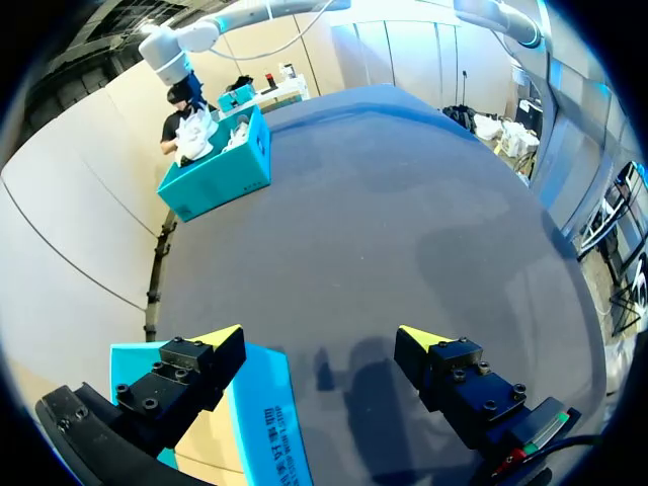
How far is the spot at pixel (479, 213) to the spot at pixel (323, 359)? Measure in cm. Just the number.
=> 39.4
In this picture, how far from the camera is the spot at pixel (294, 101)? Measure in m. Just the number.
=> 1.663
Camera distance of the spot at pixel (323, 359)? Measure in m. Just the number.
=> 0.279
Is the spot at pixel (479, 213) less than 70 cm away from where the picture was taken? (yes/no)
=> Yes.
